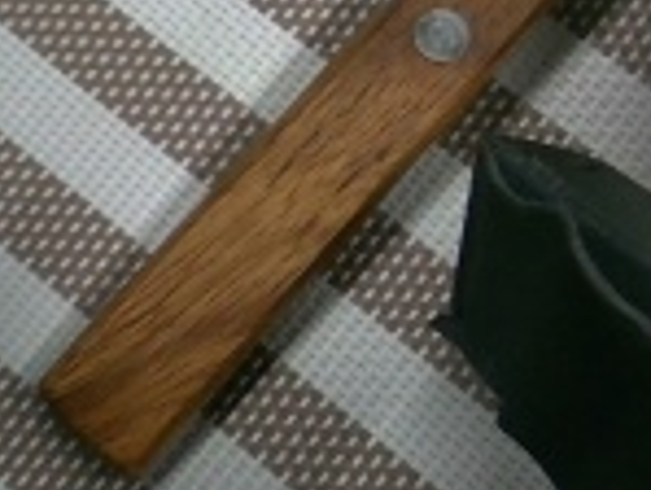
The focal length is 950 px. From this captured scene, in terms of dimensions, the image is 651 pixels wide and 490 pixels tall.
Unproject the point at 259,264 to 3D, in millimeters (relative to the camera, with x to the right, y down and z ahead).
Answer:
(-7, 2, 103)

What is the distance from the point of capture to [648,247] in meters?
0.083

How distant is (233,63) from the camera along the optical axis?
0.126m

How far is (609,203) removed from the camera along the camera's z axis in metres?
0.091

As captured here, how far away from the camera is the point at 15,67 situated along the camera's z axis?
0.122 metres

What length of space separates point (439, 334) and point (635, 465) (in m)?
0.045

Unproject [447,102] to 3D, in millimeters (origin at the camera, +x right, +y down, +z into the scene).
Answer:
(12, -15, 109)

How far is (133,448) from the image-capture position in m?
0.099

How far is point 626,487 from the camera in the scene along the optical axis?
8.2 centimetres

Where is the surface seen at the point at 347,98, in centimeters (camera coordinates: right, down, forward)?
(0.2, -1.6, 10.7)

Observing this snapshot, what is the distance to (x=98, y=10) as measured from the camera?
125 millimetres

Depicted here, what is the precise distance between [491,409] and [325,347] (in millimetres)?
21

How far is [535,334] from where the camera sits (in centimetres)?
9.2

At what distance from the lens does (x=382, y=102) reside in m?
0.108

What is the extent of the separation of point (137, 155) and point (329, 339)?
1.34 inches
